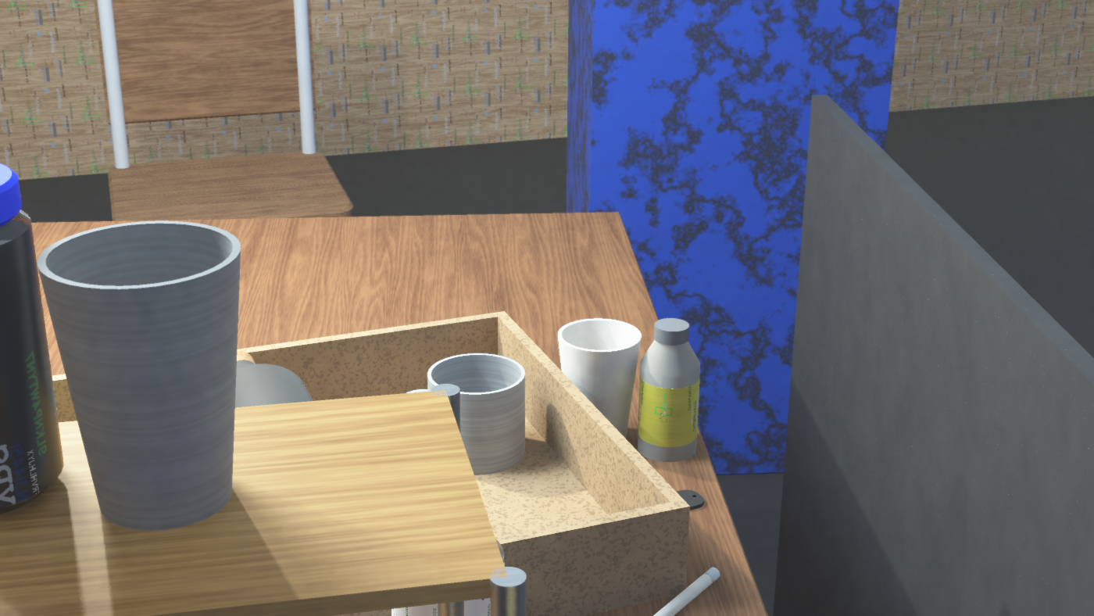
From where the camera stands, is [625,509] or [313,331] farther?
[313,331]

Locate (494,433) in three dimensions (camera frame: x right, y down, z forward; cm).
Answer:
(-4.5, 10.7, 125.6)

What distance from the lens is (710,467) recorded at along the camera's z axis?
50.75 inches

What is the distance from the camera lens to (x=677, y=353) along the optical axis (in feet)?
4.160

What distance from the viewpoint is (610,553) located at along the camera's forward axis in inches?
41.94

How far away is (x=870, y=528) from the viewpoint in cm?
168.8

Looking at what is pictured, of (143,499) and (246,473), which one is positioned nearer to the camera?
(143,499)

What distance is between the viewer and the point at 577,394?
1250 mm

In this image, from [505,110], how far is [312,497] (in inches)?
168.33

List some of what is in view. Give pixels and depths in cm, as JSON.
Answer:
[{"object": "cup", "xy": [602, 367], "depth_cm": 127.4}]

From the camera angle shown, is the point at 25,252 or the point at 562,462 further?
the point at 562,462

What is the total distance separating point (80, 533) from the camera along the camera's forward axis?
0.575 meters

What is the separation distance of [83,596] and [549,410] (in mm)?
789

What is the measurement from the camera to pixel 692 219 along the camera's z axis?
100.73 inches

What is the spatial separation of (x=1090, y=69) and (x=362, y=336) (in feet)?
15.405

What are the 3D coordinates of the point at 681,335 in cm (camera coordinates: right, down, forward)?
(11.6, 2.4, 126.5)

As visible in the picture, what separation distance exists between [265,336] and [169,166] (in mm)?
1556

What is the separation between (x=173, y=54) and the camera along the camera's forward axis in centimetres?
294.5
